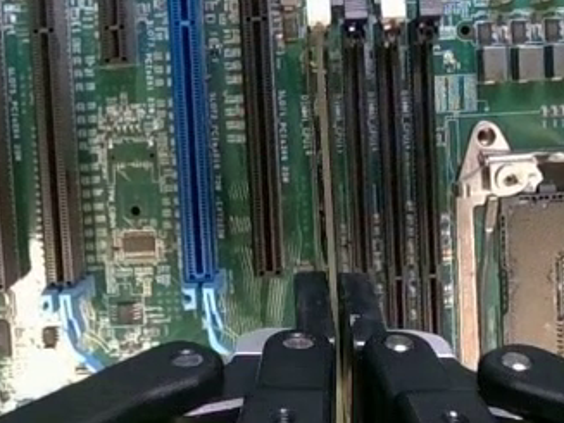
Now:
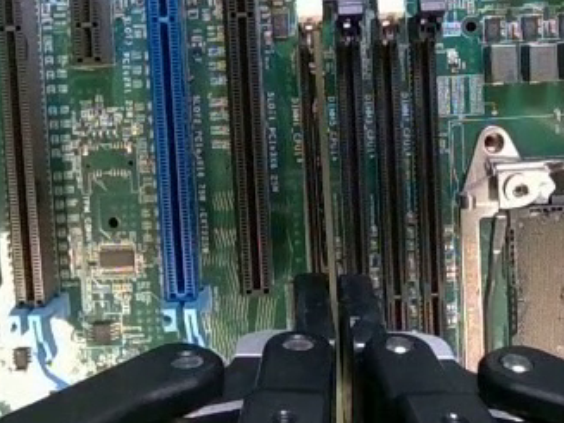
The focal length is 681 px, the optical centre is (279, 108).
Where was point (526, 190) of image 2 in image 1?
[516, 180]
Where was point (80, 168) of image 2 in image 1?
[105, 160]
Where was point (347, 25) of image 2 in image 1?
[352, 28]
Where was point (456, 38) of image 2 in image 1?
[451, 41]
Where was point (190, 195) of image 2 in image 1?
[207, 185]
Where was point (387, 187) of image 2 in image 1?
[388, 177]
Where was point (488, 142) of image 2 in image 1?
[481, 136]
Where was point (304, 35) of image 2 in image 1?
[313, 37]
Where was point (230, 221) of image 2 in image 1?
[244, 209]
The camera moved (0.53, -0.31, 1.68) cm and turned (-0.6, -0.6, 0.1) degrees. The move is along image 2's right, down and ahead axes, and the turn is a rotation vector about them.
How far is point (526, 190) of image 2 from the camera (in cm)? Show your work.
Same point in image 1: (516, 180)
Lens distortion: small
Without the rotation = (516, 180) rotated by (0.6, 0.6, -0.1) degrees = (524, 173)
Shift in y = 173 − 190 = -17 px
Pixels from centre = 173 − 108 = 65 px
Depth = (focal length × move down − pixels from centre × move ahead) ÷ shift = (681 × (-0.31) − 65 × 1.68) ÷ (-17) = (-211.11 − 109.2) ÷ (-17) = -320.31 ÷ (-17) = 18.8 cm
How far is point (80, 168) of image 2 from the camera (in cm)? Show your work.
Same point in image 1: (105, 160)
Lens distortion: small
Without the rotation = (105, 160) rotated by (0.6, 0.6, -0.1) degrees = (113, 153)
Shift in x = 113 − 80 = 33 px
Pixels from centre = 113 − 279 = -166 px
Depth = (focal length × move right − pixels from centre × move ahead) ÷ shift = (681 × 0.53 − (-166) × 1.68) ÷ 33 = (360.93 − (-278.88)) ÷ 33 = 639.81 ÷ 33 = 19.4 cm
